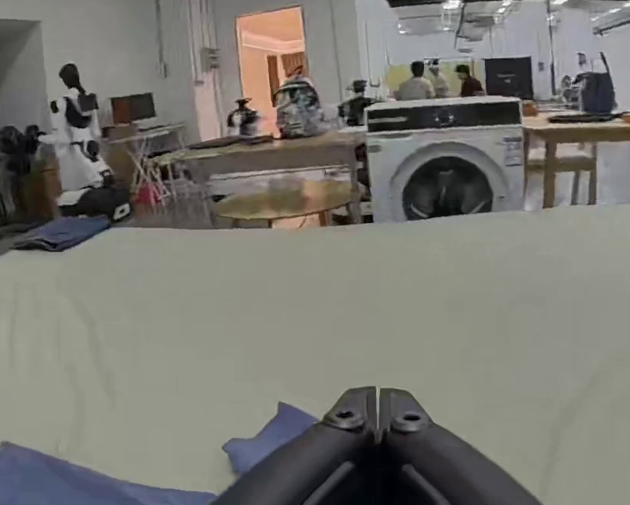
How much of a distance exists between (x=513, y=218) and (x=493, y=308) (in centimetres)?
47.3

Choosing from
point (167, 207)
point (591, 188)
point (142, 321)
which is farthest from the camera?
point (167, 207)

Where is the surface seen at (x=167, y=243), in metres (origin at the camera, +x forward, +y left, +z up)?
(1.195, 0.417, 0.018)

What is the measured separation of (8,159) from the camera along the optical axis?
13.919 feet

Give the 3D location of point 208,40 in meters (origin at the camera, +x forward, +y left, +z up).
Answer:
(6.276, 1.773, 3.292)

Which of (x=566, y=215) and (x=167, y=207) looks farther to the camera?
(x=167, y=207)

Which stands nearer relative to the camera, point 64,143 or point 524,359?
point 524,359

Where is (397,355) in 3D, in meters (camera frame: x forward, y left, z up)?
(0.579, -0.109, -0.142)

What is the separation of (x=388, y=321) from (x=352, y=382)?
0.158 metres

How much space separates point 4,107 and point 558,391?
256.59 inches

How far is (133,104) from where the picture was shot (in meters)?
5.413

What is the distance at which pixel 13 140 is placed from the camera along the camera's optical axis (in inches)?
164.37

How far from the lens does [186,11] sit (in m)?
5.746

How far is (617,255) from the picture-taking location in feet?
2.354

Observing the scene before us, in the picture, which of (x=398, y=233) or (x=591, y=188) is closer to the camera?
(x=398, y=233)

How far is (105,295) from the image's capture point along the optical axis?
0.875m

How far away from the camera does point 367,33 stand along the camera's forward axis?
21.219 feet

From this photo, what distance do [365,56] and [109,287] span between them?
6429 millimetres

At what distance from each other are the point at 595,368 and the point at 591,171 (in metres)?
2.379

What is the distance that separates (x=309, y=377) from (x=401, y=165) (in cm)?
119.0

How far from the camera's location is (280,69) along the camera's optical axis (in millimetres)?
6782

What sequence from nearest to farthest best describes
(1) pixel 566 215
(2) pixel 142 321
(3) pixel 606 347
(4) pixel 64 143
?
(3) pixel 606 347, (2) pixel 142 321, (1) pixel 566 215, (4) pixel 64 143

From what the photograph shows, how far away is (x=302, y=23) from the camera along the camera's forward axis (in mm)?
6088
